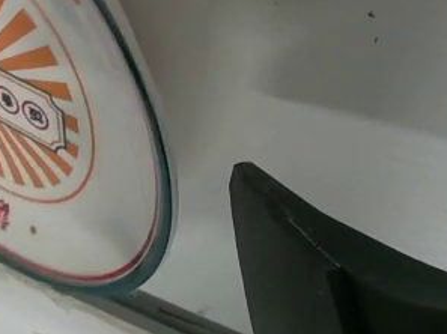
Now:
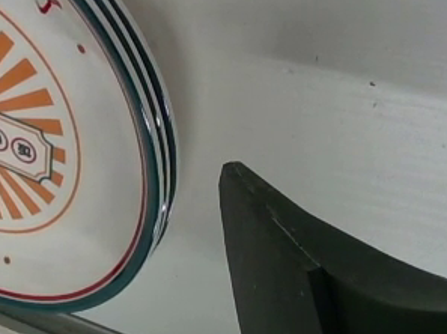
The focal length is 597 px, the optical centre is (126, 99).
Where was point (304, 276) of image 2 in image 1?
on the gripper
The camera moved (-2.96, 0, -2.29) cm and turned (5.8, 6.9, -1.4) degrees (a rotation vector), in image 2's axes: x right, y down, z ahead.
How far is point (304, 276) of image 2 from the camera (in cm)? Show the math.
In image 1: it moves with the camera, so can't triangulate
Depth by eye ~ 7.9 cm
